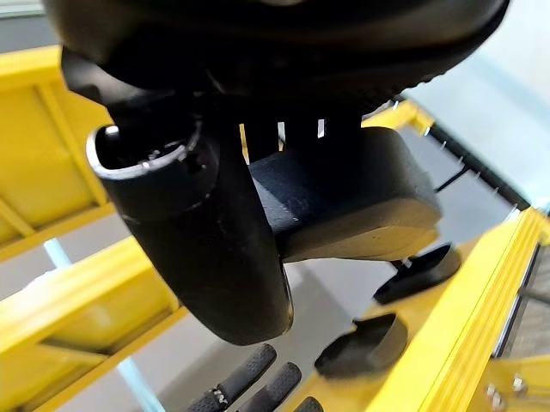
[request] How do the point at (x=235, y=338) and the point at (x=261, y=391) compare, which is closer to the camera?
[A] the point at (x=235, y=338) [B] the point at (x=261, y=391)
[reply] [A]
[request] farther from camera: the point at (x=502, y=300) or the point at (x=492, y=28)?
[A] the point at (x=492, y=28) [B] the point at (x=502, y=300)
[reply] [B]
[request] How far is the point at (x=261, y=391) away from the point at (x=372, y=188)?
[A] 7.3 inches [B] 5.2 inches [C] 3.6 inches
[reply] [A]
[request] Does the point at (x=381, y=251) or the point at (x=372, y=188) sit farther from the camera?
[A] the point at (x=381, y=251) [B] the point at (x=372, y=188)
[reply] [A]
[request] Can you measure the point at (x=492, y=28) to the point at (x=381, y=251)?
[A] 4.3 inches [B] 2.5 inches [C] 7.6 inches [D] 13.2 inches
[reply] [B]
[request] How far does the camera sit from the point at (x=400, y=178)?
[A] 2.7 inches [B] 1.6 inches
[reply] [A]
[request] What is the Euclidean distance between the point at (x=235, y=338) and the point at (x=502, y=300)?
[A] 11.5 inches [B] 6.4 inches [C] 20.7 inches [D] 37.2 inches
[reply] [C]
